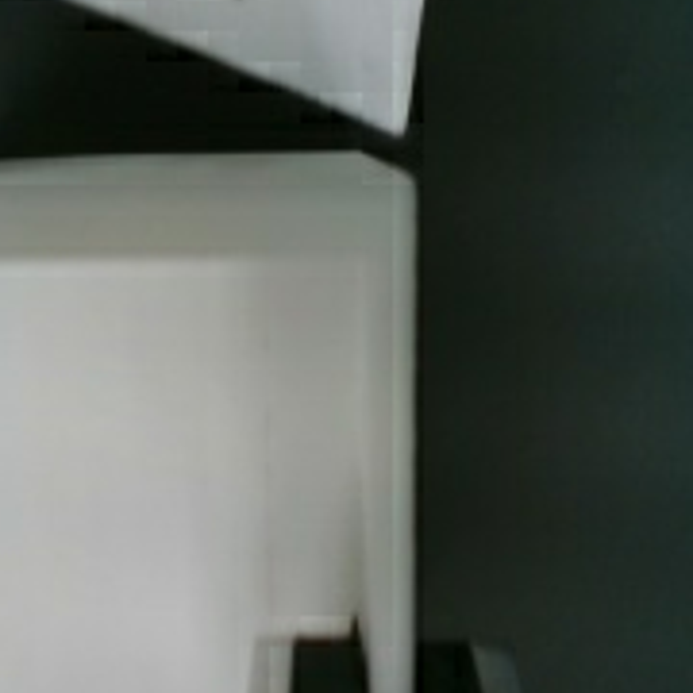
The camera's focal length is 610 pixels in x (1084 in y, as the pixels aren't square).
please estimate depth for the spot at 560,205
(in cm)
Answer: 18.1 cm
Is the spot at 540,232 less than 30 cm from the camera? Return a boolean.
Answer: true
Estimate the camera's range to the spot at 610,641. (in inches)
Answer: 7.8 in
